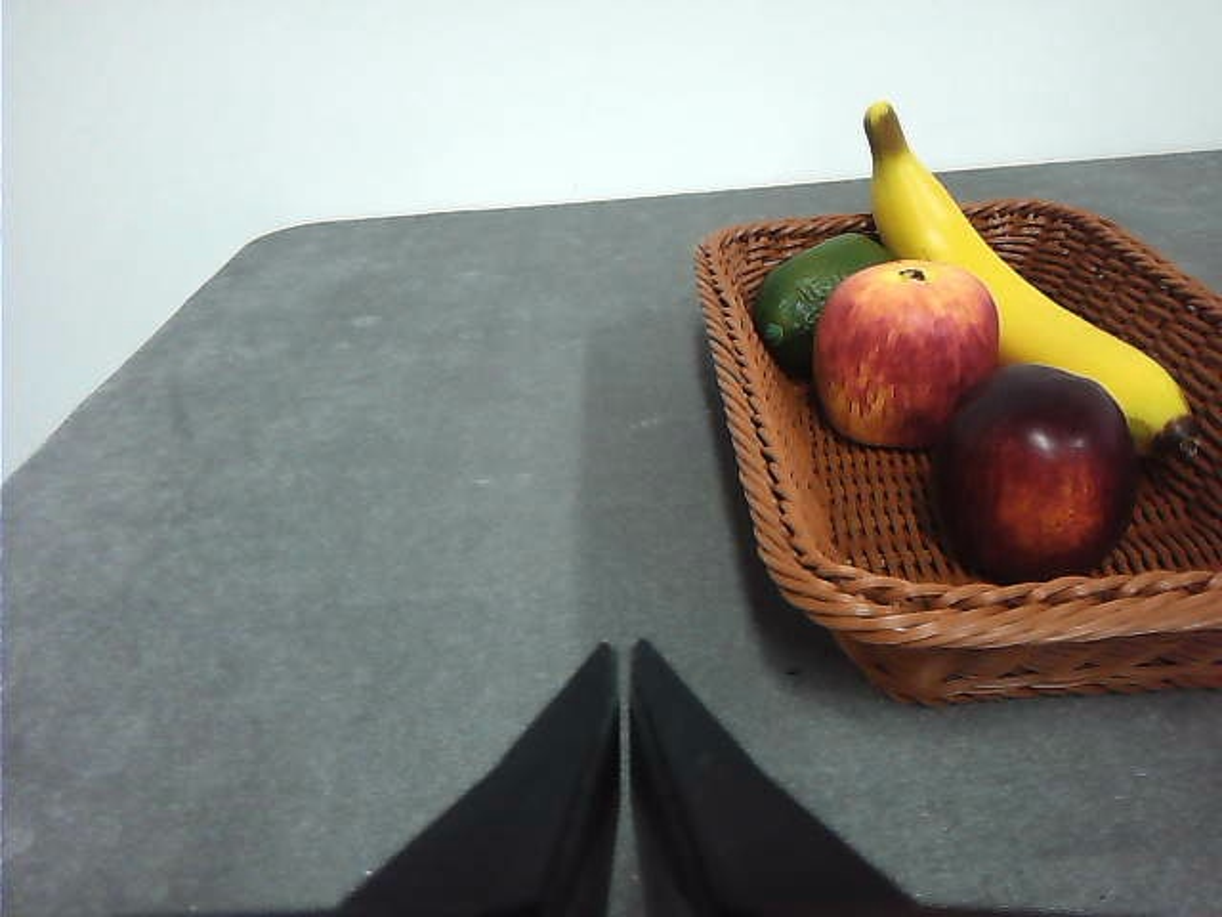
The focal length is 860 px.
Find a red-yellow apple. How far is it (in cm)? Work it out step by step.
Pixel: (905, 339)
Edges: (905, 260), (905, 446)
Size in the image = 446 - 260 = 186 px
True size ≈ 7.2 cm
Depth = focal length · true size / size in the image = 860 · 7.2 / 186 = 33.3 cm
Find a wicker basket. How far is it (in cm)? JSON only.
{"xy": [846, 526], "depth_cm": 31.4}
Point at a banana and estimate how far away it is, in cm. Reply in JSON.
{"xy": [919, 218], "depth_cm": 39.3}
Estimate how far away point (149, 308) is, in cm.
72.8
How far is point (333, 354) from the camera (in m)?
0.488
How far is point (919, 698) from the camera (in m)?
0.248
